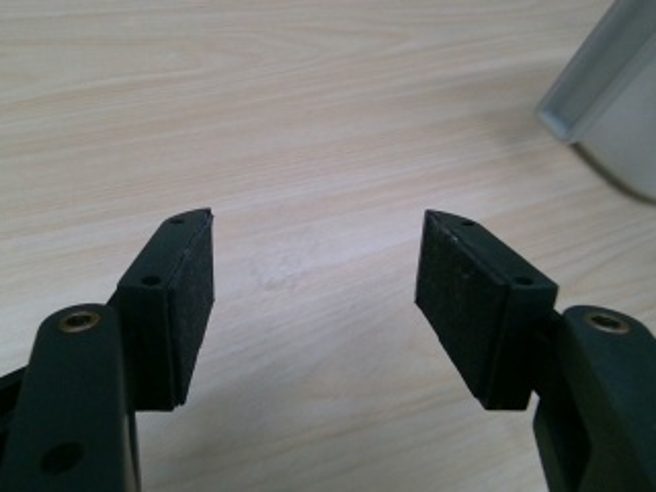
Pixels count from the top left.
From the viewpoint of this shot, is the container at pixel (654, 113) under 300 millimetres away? yes
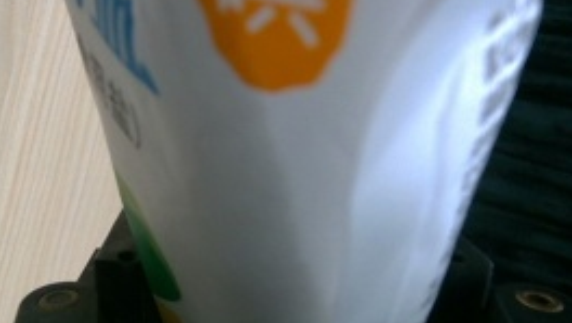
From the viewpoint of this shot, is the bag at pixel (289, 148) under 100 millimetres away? yes
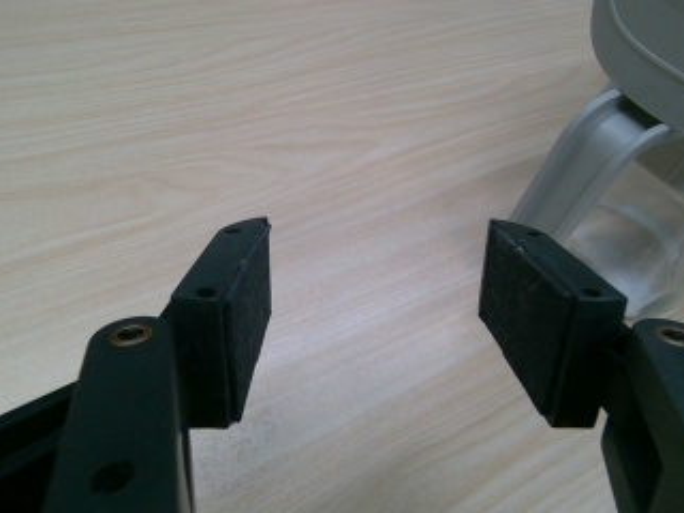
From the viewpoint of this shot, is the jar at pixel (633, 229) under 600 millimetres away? yes
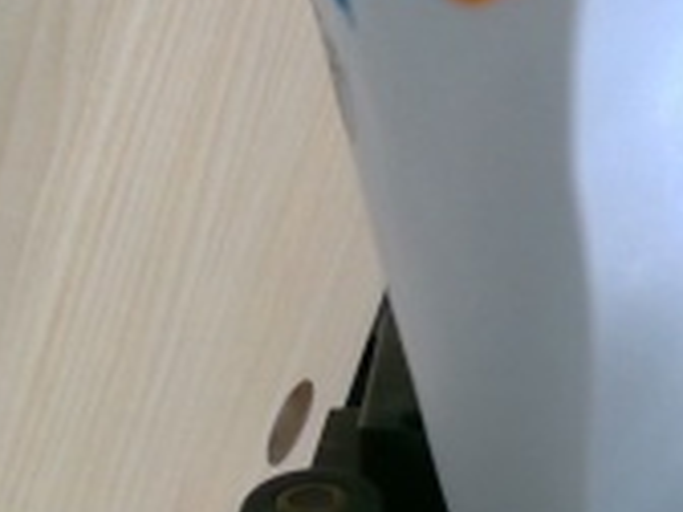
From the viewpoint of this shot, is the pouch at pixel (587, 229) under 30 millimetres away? no
